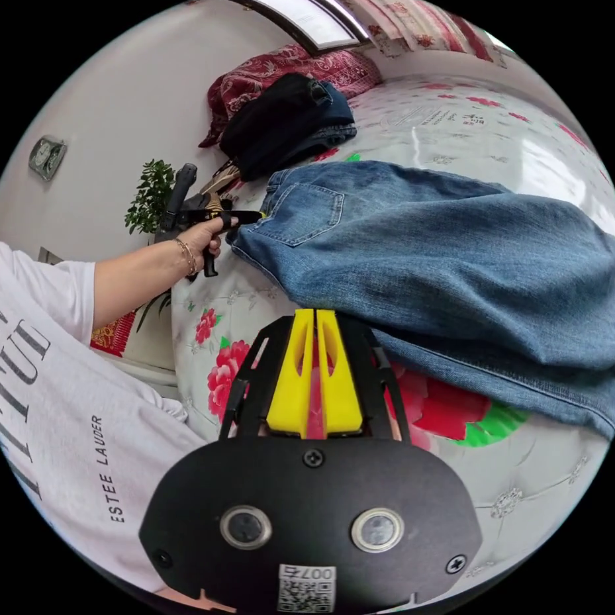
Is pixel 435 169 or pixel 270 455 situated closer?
pixel 270 455

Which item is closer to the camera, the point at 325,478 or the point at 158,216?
the point at 325,478

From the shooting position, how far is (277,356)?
86mm

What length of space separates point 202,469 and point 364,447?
0.160 ft

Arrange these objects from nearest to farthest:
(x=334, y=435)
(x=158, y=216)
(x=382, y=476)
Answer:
(x=382, y=476), (x=334, y=435), (x=158, y=216)

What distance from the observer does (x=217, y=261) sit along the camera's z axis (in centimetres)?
41.5

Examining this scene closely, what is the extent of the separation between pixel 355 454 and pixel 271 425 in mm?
31

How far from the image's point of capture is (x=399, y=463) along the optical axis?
0.126 feet

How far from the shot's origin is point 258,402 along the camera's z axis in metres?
0.07

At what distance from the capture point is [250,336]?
0.825 ft

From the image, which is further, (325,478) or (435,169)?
(435,169)

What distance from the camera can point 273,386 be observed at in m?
0.07

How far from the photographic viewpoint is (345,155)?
0.34m

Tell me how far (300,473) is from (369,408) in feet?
0.11

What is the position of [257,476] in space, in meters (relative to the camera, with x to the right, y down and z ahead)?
(-0.014, 0.046, 0.037)

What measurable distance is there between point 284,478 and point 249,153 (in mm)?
730

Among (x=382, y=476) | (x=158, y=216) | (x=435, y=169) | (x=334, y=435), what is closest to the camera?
(x=382, y=476)

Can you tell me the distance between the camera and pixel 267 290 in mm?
268

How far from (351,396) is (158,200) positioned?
113.2cm

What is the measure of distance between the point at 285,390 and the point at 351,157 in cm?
45.3

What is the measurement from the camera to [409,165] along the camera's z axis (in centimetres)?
22.5

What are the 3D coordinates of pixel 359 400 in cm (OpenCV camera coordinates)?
(2.0, 3.6, 6.5)

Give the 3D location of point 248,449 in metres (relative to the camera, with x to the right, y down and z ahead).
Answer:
(-0.018, 0.042, 0.044)
